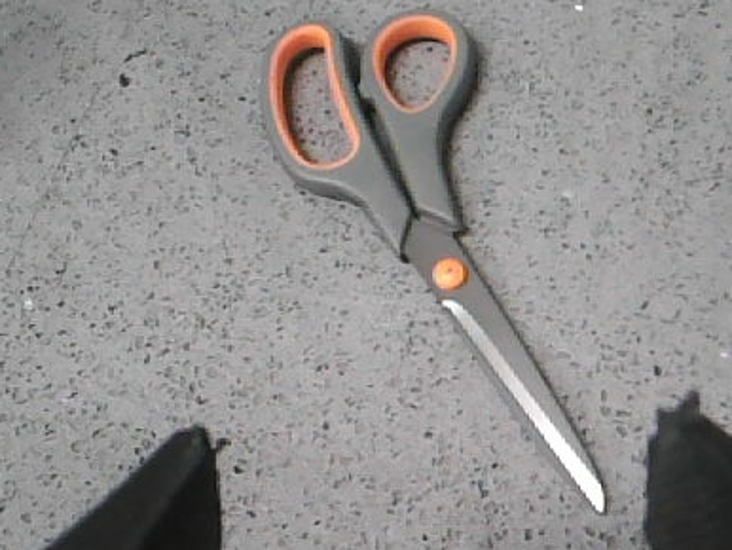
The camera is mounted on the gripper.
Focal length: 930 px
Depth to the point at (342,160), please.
320 mm
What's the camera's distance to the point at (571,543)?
242 mm
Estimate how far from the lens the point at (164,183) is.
333 mm
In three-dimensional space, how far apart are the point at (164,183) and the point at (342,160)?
64 mm
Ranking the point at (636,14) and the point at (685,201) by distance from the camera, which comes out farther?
the point at (636,14)
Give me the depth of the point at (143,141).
345 mm
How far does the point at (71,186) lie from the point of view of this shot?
341 mm
